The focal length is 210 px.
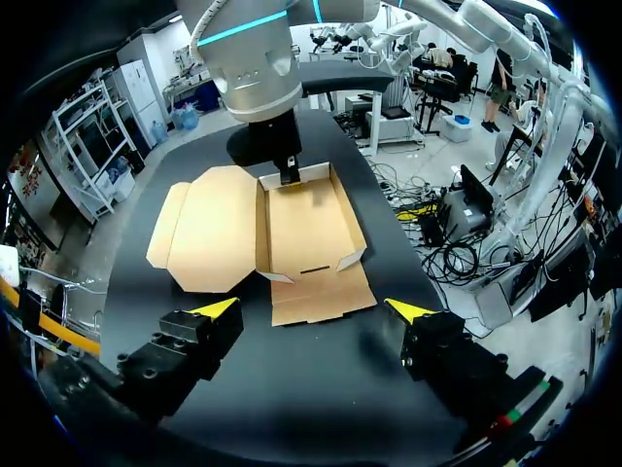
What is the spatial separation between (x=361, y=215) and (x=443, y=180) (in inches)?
63.63

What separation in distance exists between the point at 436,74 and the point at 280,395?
96.35 inches

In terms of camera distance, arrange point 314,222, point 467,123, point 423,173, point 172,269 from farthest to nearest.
point 467,123 → point 423,173 → point 314,222 → point 172,269

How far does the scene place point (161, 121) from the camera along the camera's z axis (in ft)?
9.606

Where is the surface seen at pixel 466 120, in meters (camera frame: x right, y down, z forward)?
(1.901, -1.332, 1.730)

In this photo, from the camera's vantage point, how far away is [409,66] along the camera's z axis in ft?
4.402

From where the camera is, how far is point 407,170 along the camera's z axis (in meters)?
1.601

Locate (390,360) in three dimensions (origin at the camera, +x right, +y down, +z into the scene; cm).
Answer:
(9.7, 16.6, 20.5)

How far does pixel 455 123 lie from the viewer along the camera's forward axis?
1.762 metres

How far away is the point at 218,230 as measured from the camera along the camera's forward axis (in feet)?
0.912

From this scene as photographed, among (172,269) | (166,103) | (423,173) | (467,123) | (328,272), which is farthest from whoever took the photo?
(166,103)

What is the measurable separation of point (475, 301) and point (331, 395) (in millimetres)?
1026

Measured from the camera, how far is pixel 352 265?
0.293 m

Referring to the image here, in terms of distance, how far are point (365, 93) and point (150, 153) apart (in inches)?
146.13

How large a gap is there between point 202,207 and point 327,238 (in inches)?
8.20

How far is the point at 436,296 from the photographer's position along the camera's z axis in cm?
24.7

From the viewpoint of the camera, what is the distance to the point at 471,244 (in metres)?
0.933

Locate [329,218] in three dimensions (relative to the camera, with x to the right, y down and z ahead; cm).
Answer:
(2.9, -1.7, 35.1)

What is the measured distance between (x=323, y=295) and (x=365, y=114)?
75.28 inches

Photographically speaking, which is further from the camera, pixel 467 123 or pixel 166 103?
pixel 166 103

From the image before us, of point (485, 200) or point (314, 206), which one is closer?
point (314, 206)

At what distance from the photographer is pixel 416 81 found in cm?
288.1

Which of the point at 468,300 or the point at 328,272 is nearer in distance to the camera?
the point at 328,272
